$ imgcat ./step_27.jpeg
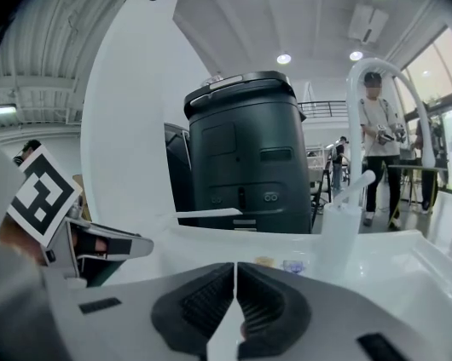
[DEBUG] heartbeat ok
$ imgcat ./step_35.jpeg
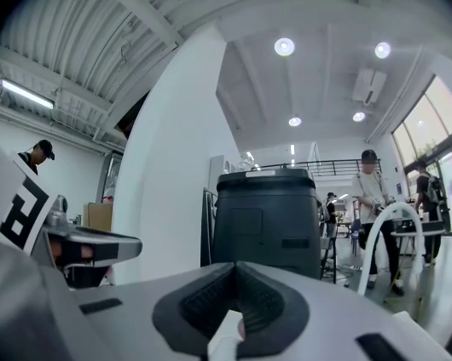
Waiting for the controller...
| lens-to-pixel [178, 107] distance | 416 mm |
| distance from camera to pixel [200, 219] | 465 mm |
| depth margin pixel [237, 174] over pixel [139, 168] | 254 mm |
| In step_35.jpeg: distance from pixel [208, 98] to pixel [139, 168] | 493 mm |
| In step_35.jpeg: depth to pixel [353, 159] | 3903 mm |
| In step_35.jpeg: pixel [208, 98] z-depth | 603 mm |
